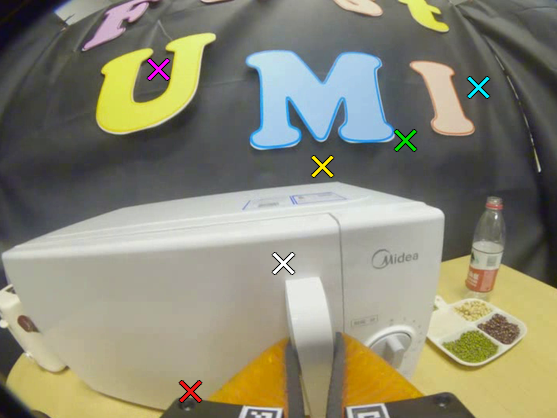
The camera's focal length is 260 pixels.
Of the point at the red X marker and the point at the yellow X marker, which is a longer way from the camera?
the point at the yellow X marker
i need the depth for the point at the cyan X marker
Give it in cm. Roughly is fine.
59 cm
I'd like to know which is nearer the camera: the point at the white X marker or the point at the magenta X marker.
the point at the white X marker
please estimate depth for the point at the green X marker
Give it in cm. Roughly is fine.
58 cm
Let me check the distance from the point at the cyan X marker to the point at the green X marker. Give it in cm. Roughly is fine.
47 cm
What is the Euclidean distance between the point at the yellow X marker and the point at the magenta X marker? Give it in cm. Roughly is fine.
54 cm
